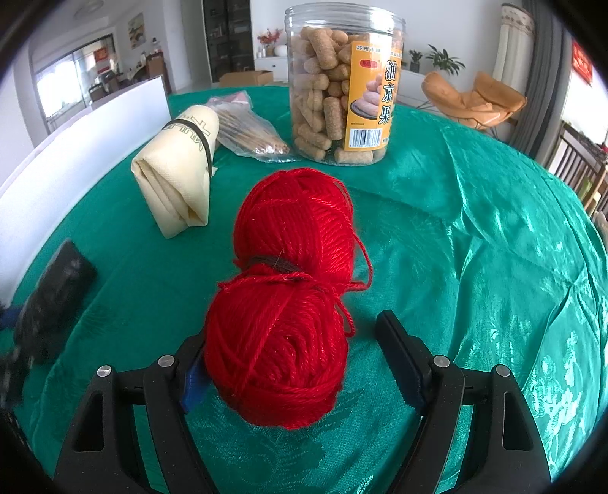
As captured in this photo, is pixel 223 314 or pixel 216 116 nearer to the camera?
pixel 223 314

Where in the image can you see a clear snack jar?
(342, 87)

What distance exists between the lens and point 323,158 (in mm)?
209

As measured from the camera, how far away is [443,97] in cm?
116.3

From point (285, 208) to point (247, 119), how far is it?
180 millimetres

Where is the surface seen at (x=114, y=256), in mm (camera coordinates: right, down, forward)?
(-153, 4, 147)

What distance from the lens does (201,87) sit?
280.0 cm

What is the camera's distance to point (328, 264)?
0.295ft

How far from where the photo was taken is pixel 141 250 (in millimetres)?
150

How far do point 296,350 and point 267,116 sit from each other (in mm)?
328

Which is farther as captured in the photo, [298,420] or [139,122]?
[139,122]

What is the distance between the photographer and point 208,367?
0.070 metres

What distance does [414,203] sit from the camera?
17.6 centimetres

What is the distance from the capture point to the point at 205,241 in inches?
6.06

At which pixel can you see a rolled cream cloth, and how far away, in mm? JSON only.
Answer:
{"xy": [179, 171], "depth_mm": 128}

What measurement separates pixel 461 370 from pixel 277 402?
0.064 metres

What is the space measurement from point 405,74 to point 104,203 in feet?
8.769

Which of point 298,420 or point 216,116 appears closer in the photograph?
point 298,420

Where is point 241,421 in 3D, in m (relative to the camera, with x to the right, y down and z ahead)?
(-0.028, 0.079, 0.086)
